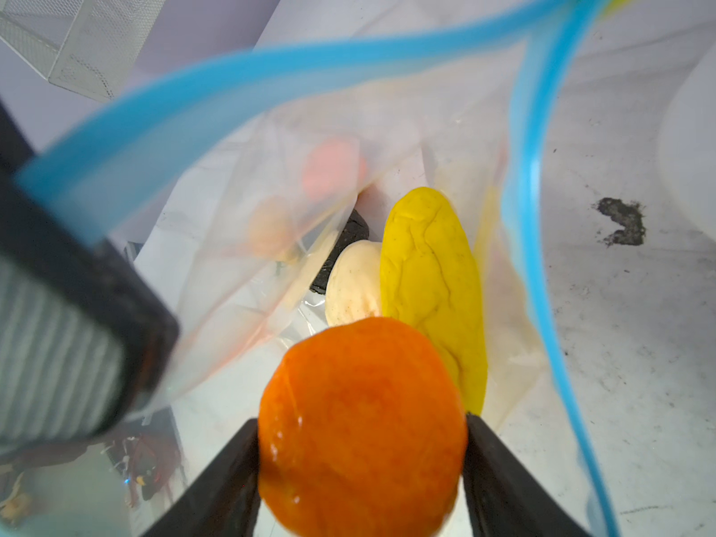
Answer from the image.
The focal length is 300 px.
How much further along its pointing direction must the tool tip go to reach the level of the white basket at (79, 40), in cm? A rough figure will do. Tell me briefly. Answer: About 29 centimeters.
What depth would a depth sensor at the camera report for the round orange toy tangerine at (362, 433), in cm? A rough figure will do. Tell me briefly. Answer: Looks like 7 centimeters.
sideways and vertical correction to aim the gripper at the white basket at (79, 40), in cm? A rough figure will do. Tell me briefly. Answer: 26 centimeters left and 13 centimeters up, roughly.
